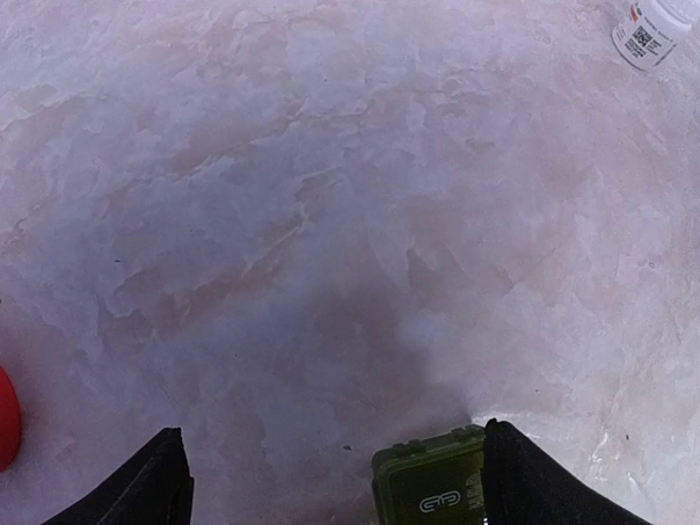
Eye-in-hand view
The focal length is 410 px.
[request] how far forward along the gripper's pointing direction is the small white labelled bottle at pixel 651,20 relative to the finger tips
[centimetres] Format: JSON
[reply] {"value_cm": 11.0}
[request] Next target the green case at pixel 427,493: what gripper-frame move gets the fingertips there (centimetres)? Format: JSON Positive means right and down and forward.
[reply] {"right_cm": 2.4, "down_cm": 1.2, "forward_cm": -0.8}
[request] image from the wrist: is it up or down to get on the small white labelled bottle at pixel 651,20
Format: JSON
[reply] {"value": "up"}
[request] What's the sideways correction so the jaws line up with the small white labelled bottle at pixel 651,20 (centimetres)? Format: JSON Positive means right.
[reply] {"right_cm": 16.0}
